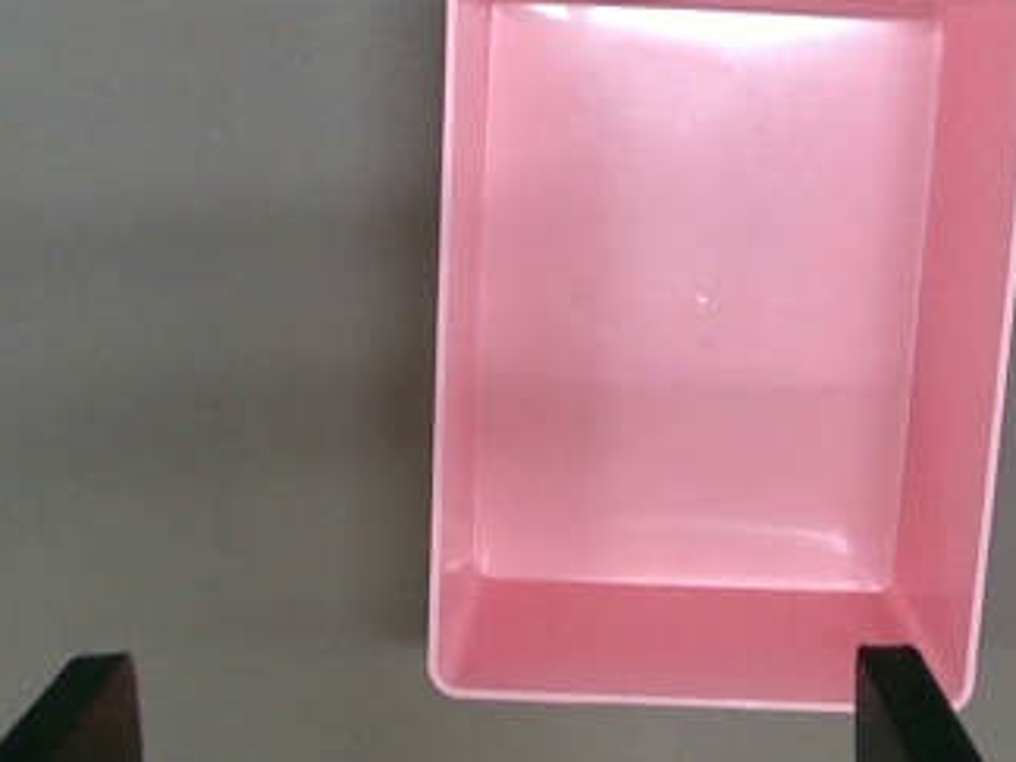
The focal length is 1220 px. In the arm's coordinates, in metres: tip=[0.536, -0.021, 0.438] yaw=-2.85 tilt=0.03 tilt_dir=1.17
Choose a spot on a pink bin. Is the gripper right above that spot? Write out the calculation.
Pink bin: pixel (998, 349)
Where the gripper would land: (563, 225)
Error right in the image: about 0.186 m
Error up in the image: about -0.042 m
Image right, in the arm's axes = (cos(yaw), sin(yaw)) = (cos(-2.85), sin(-2.85)) = (-0.958, -0.287)
Image up, in the arm's axes = (-sin(yaw), cos(yaw)) = (0.287, -0.958)
Move = error right * image right + error up * image up = 0.186 * (-0.958, -0.287) + (-0.042) * (0.287, -0.958) = (-0.190, -0.013) m
Target = tip + move = (0.536, -0.021) + (-0.190, -0.013) = (0.346, -0.034) m
Length of the move = sqrt((-0.190)^2 + (-0.013)^2) = 0.190 m
Lined up (within 0.02 m)? 0.190 >= 0.02, so no
